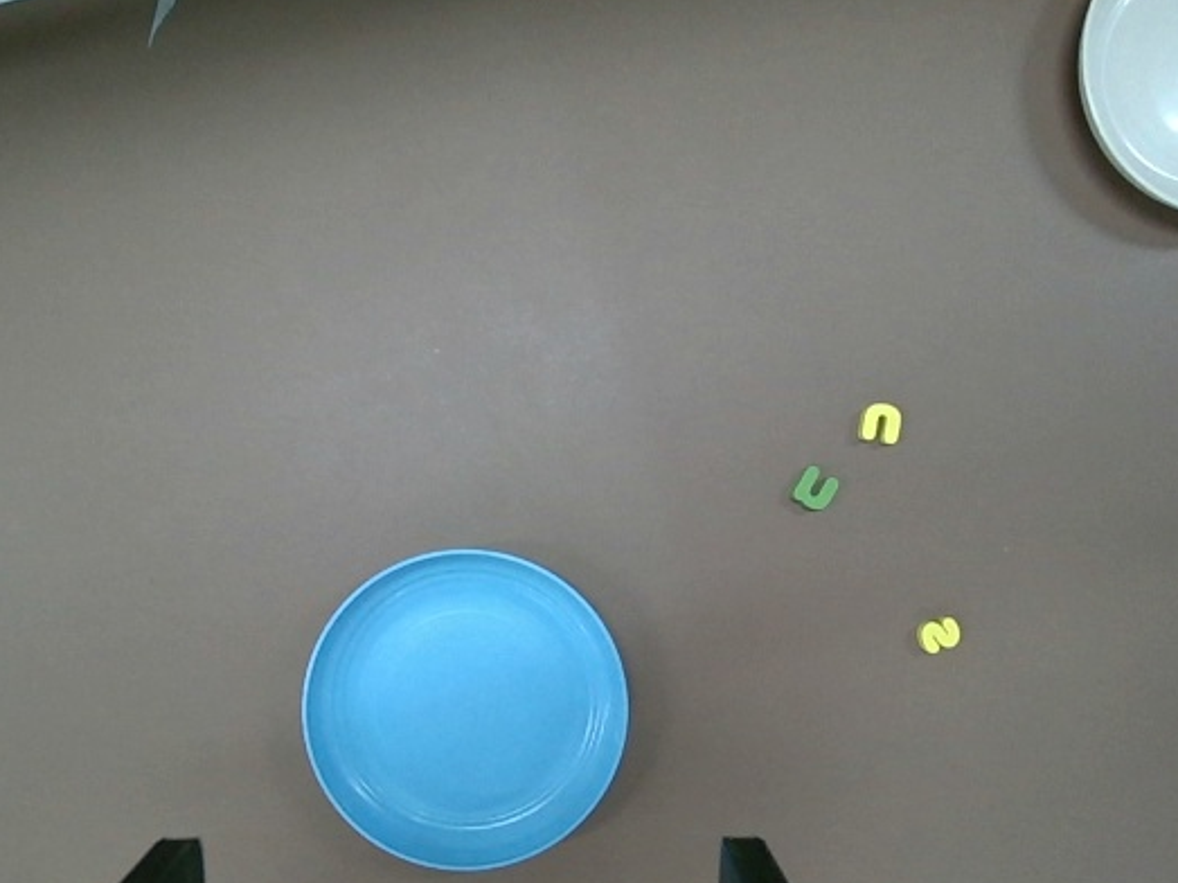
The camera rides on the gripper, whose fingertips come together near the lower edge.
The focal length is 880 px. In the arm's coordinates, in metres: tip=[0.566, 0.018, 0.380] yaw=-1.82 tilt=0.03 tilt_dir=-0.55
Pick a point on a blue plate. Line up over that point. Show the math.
Blue plate: at (465, 708)
Spot straight below the gripper: (499, 589)
Offset right in the image ≈ -0.024 m
Offset up in the image ≈ -0.075 m
Image right, in the arm's axes = (cos(yaw), sin(yaw)) = (cos(-1.82), sin(-1.82)) = (-0.247, -0.969)
Image up, in the arm's axes = (-sin(yaw), cos(yaw)) = (0.969, -0.247)
Move = offset right × image right + offset up × image up = -0.024 × (-0.247, -0.969) + (-0.075) × (0.969, -0.247) = (-0.067, 0.042) m
New position = tip + move = (0.566, 0.018) + (-0.067, 0.042) = (0.499, 0.060) m
Length of the move = √((-0.067)² + 0.042²) = 0.079 m
Lined up to begin with (within 0.02 m)? 0.079 ≥ 0.02, so no
